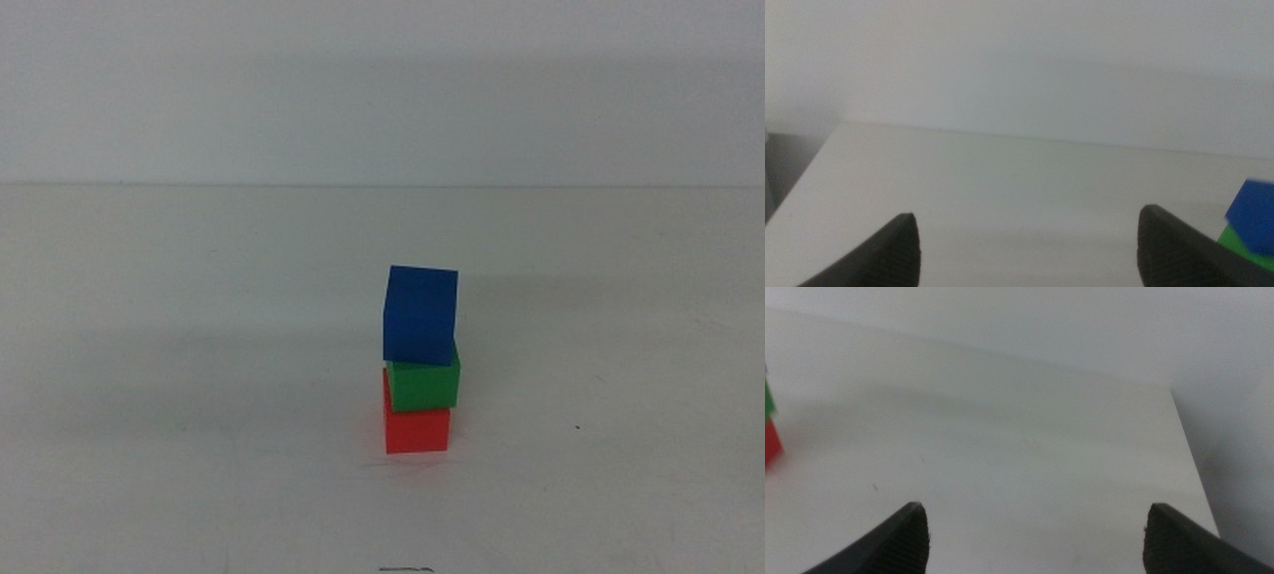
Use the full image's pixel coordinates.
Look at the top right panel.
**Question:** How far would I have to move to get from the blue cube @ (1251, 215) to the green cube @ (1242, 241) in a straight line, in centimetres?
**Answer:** 2.5 centimetres

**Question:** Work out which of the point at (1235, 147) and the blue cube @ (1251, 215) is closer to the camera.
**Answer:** the blue cube @ (1251, 215)

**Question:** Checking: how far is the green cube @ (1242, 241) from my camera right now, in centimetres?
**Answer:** 32.3 centimetres

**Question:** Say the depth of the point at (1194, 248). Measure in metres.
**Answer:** 0.087 metres

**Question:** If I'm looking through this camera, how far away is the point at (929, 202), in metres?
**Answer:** 0.495 metres

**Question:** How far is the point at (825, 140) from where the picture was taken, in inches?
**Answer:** 25.2 inches

